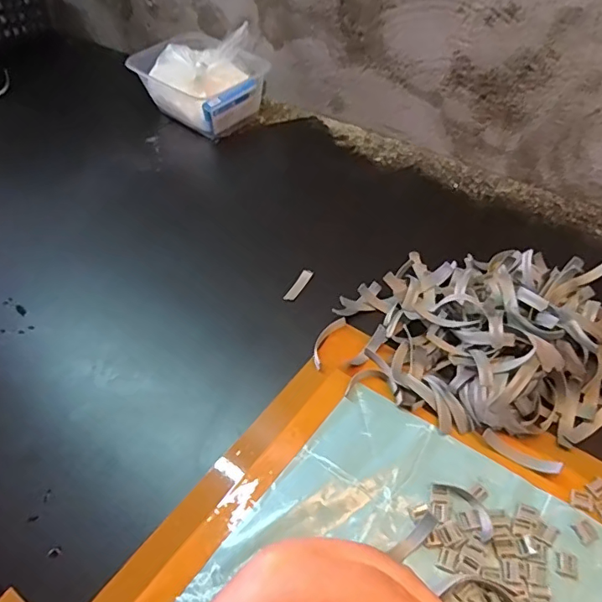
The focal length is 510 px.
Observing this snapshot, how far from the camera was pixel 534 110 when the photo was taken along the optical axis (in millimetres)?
482

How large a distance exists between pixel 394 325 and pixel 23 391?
0.299m

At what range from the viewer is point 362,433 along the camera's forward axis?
352 millimetres

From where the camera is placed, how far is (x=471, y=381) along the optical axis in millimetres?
353

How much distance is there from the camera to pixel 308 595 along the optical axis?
170mm

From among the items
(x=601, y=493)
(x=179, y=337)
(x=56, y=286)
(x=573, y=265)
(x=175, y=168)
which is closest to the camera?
(x=601, y=493)

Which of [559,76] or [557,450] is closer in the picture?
[557,450]

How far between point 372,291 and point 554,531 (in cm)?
22.2

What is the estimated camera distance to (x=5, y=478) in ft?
1.149

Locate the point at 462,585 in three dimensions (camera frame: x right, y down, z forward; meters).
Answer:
(0.093, 0.163, 0.279)

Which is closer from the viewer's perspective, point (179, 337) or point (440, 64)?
point (179, 337)

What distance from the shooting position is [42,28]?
886 millimetres

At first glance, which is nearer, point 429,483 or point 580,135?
point 429,483

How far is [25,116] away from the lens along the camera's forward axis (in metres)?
0.815

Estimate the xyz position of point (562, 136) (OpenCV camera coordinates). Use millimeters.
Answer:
(245, -154, 480)

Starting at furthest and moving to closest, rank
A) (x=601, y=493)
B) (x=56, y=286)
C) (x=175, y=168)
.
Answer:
(x=175, y=168)
(x=56, y=286)
(x=601, y=493)

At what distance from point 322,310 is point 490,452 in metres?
0.168

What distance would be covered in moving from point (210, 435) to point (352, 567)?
0.198 m

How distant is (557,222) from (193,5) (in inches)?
20.99

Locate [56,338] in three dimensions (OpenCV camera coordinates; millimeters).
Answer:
(-210, 33, 441)

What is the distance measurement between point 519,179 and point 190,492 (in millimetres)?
440

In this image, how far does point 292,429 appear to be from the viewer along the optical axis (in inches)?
14.16

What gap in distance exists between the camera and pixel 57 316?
0.461 metres
